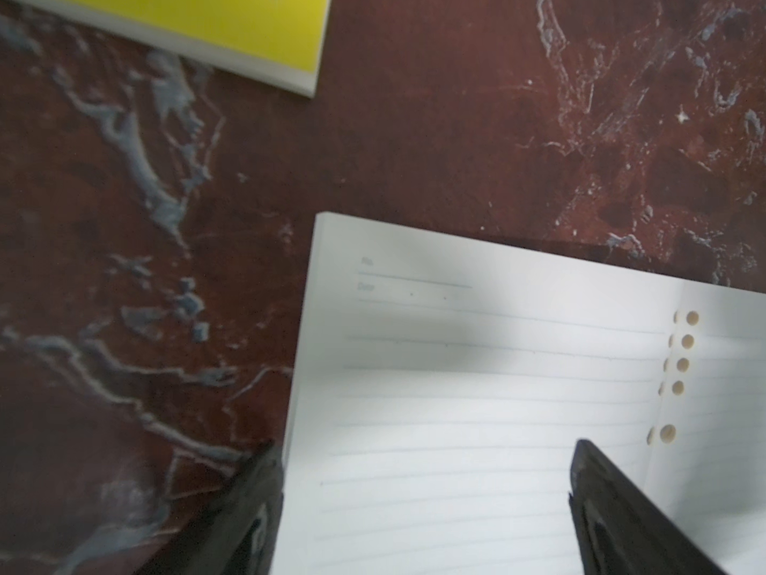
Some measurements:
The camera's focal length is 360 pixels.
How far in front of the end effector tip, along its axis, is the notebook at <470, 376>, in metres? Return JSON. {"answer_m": 0.025}
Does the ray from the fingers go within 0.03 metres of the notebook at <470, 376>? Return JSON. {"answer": true}
